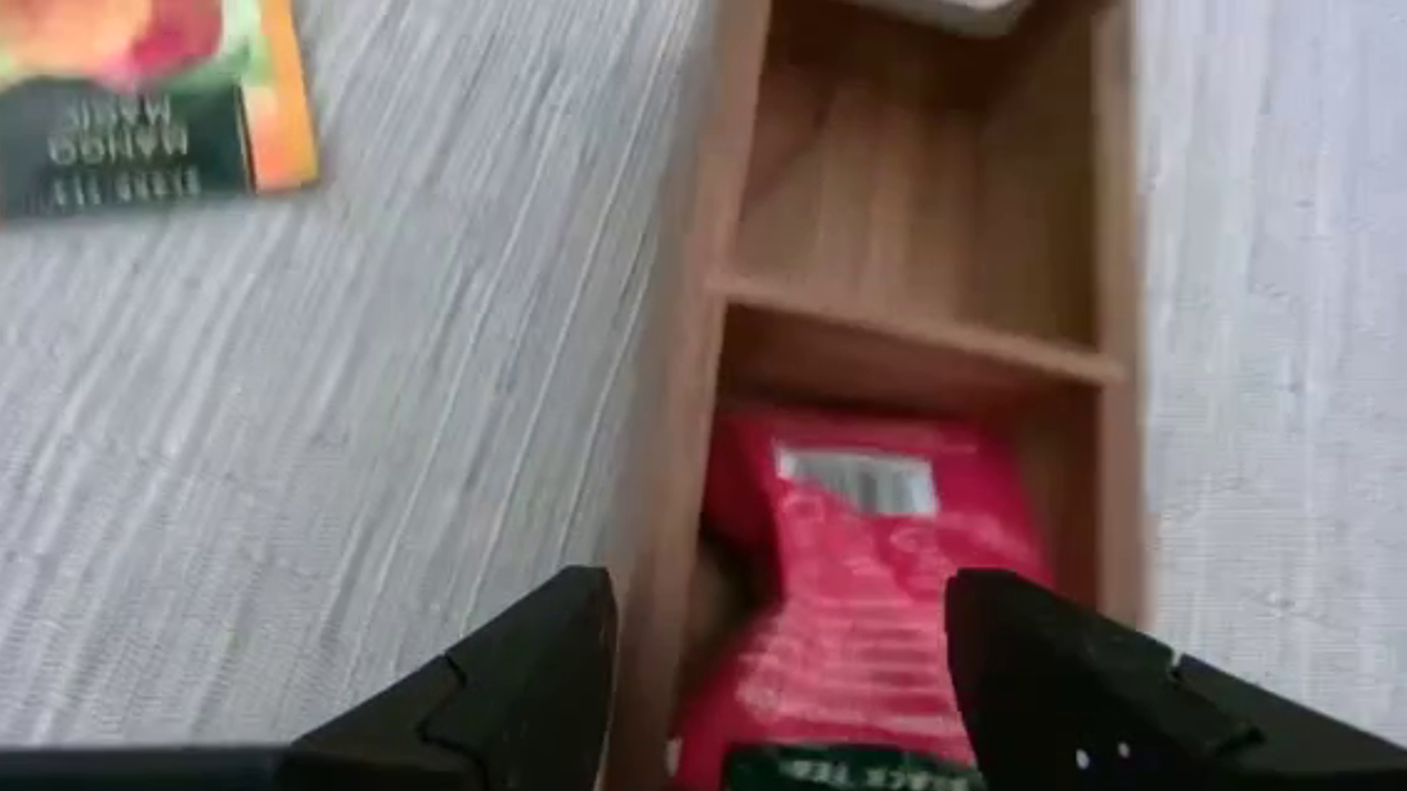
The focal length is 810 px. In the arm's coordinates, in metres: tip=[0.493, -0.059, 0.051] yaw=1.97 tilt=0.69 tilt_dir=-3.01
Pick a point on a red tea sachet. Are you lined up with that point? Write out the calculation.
Red tea sachet: at (861, 615)
Where the gripper would land, going straight down: (740, 601)
Gap right in the picture ≈ 0.017 m
Gap up in the picture ≈ -0.003 m
Picture right, in the arm's axes = (cos(yaw), sin(yaw)) = (cos(1.97), sin(1.97)) = (-0.389, 0.921)
Picture up, in the arm's axes = (-sin(yaw), cos(yaw)) = (-0.921, -0.389)
Move = gap right × picture right + gap up × picture up = 0.017 × (-0.389, 0.921) + (-0.003) × (-0.921, -0.389) = (-0.004, 0.017) m
New position = tip + move = (0.493, -0.059) + (-0.004, 0.017) = (0.489, -0.042) m
Length of the move = √((-0.004)² + 0.017²) = 0.017 m
Lined up (within 0.02 m)? 0.017 < 0.02, so yes
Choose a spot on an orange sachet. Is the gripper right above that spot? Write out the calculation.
Orange sachet: at (118, 95)
Where the gripper would land, going straight down: (740, 601)
Gap right in the picture ≈ -0.118 m
Gap up in the picture ≈ 0.094 m
Picture right, in the arm's axes = (cos(yaw), sin(yaw)) = (cos(1.97), sin(1.97)) = (-0.389, 0.921)
Picture up, in the arm's axes = (-sin(yaw), cos(yaw)) = (-0.921, -0.389)
Move = gap right × picture right + gap up × picture up = -0.118 × (-0.389, 0.921) + 0.094 × (-0.921, -0.389) = (-0.041, -0.145) m
New position = tip + move = (0.493, -0.059) + (-0.041, -0.145) = (0.452, -0.204) m
Length of the move = √((-0.041)² + (-0.145)²) = 0.151 m
Lined up (within 0.02 m)? 0.151 ≥ 0.02, so no
